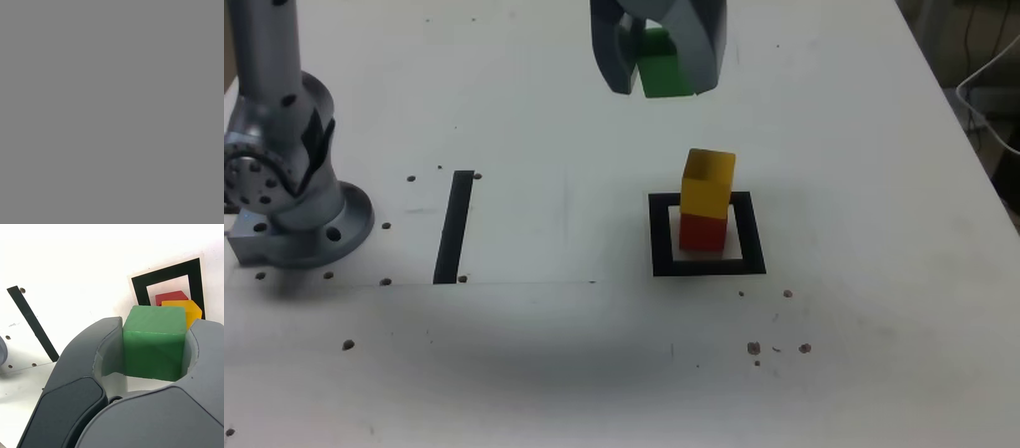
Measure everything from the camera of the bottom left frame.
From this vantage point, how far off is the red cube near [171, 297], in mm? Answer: ~254 millimeters
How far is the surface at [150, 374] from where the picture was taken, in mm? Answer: ~119 millimeters
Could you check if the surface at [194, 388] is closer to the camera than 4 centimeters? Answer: no
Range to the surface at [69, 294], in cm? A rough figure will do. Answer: ~29 centimeters
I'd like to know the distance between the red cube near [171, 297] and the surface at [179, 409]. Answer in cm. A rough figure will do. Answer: ~22 centimeters
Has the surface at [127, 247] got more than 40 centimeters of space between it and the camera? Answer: no
